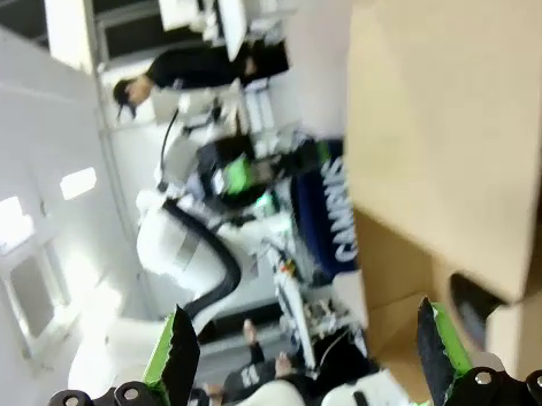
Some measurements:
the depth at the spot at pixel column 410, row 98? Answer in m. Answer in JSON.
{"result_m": 0.257}
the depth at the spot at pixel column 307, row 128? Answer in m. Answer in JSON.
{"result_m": 0.836}
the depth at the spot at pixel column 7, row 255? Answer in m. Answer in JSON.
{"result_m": 2.439}
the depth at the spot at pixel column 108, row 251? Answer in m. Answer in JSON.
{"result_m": 4.635}
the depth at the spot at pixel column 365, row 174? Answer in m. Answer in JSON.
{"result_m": 0.340}
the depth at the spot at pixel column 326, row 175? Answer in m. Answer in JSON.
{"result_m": 0.579}
